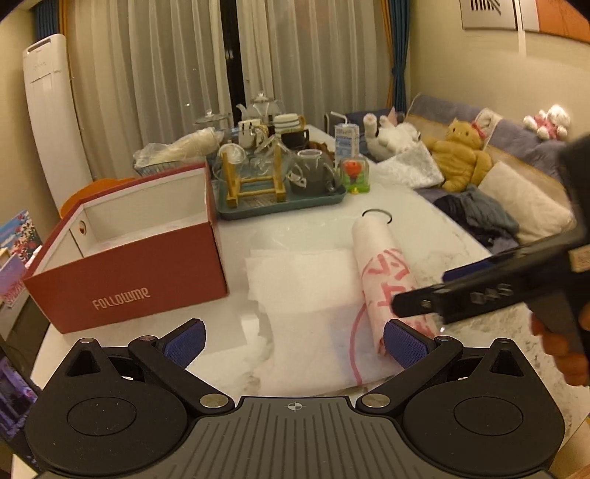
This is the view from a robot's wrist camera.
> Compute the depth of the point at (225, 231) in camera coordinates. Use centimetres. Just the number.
45.5
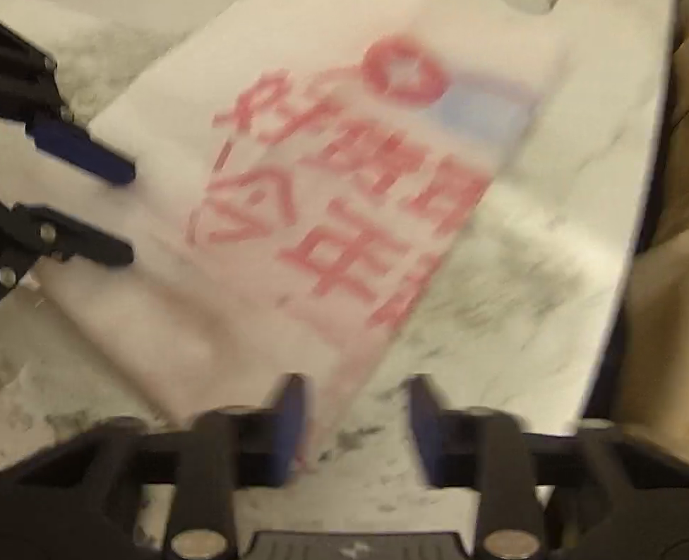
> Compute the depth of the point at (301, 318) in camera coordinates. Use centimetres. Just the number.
24.5
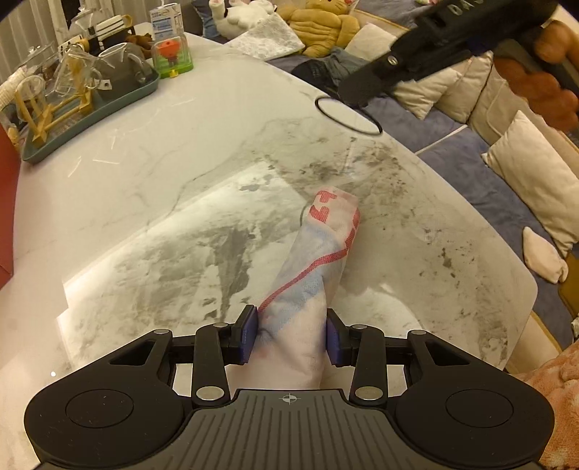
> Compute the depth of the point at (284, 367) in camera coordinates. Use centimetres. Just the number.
12.0
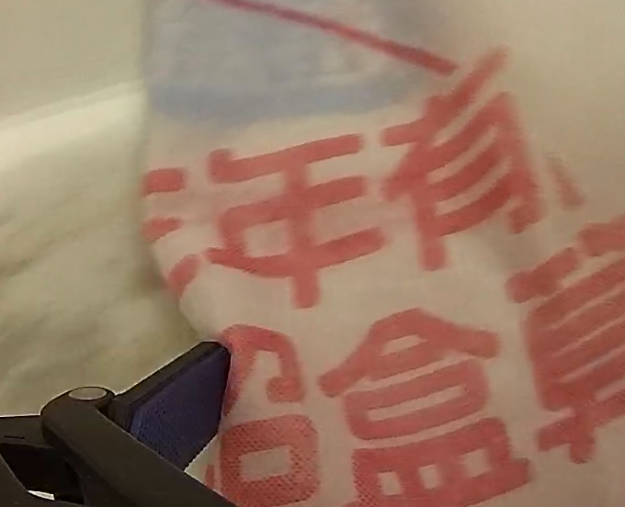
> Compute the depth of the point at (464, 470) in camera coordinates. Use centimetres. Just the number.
13.2
